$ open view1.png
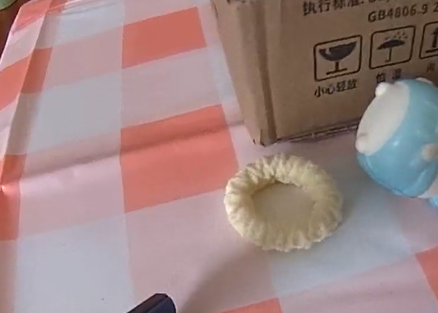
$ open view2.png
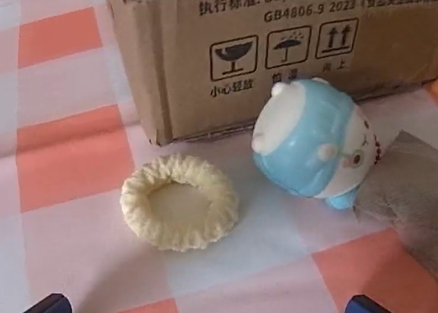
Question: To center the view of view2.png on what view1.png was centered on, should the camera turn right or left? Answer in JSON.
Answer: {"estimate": "left"}

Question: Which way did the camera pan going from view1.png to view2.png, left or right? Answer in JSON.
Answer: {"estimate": "right"}

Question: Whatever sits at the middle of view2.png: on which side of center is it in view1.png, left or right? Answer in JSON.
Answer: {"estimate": "right"}

